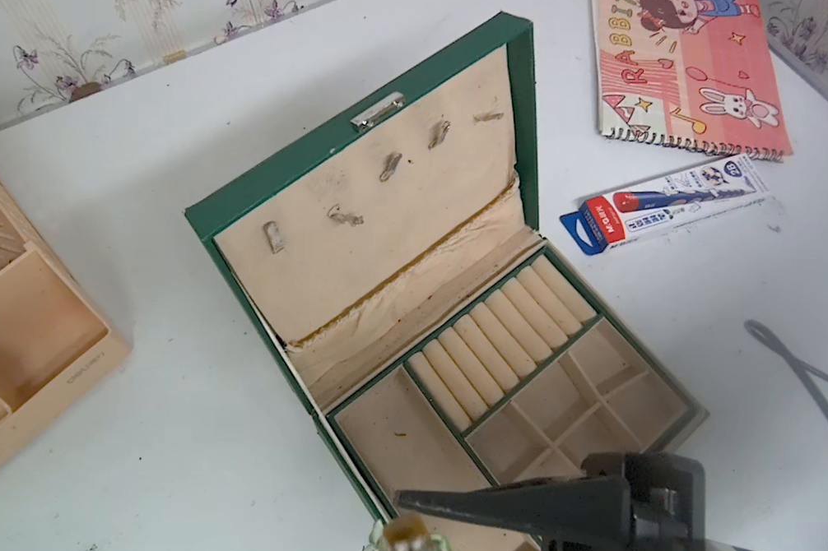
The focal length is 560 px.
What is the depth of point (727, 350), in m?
0.478
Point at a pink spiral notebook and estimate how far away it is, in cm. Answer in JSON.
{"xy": [690, 91], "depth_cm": 59.1}
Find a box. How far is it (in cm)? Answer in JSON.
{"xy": [464, 369], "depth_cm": 41.1}
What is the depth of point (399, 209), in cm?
37.5
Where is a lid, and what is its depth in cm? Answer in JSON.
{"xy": [338, 211], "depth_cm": 34.4}
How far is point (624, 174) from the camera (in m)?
0.552
